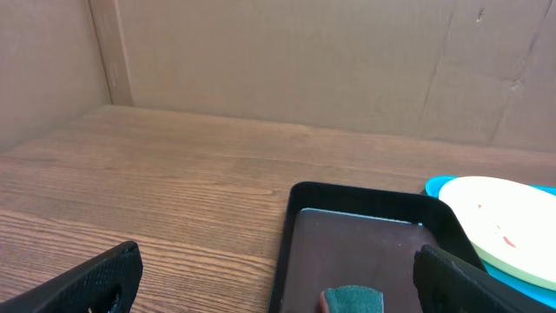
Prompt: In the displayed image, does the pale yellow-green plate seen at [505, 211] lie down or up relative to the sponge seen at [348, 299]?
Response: Up.

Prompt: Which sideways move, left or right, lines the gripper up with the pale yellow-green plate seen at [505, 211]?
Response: Right.

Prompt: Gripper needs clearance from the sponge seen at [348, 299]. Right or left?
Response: Left.

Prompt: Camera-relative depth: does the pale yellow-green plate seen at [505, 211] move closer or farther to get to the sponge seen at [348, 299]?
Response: Closer.

